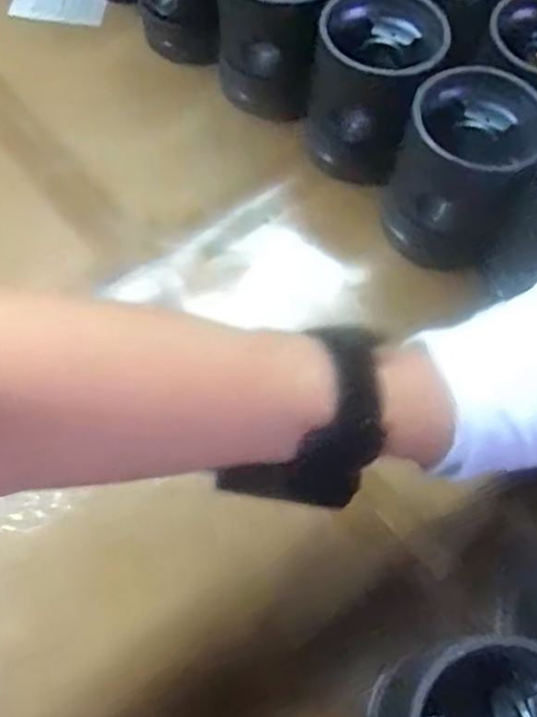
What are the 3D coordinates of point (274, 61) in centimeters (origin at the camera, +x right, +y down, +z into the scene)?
(0.5, -23.9, 55.0)

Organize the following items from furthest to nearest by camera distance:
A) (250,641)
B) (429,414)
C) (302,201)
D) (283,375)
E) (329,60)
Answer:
(302,201)
(329,60)
(250,641)
(429,414)
(283,375)

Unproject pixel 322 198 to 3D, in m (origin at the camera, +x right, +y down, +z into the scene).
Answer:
(0.044, -0.129, 0.549)

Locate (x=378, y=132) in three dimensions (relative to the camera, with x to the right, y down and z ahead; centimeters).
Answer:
(8.3, -16.9, 50.9)

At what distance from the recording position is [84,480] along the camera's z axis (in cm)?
24.3

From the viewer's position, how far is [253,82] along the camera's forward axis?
0.57 metres

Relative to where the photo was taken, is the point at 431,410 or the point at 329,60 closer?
the point at 431,410

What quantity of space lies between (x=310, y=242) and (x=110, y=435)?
0.34 meters

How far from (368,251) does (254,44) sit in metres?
0.19

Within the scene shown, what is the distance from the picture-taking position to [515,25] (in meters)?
0.51

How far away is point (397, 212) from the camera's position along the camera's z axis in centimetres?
49.8

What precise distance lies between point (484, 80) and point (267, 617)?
0.39 metres

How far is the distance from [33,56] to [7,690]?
0.53 metres

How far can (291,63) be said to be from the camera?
548 millimetres

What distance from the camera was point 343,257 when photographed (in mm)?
533

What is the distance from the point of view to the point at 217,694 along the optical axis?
41.3 cm

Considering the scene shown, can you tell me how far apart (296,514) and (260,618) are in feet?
0.23

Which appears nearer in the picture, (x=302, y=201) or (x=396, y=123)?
(x=396, y=123)

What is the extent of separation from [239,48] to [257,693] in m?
0.48

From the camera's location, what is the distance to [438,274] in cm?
52.1

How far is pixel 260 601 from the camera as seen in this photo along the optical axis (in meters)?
0.44

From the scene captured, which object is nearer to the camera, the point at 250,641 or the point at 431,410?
the point at 431,410

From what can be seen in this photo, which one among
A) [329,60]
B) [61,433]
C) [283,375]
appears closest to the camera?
[61,433]
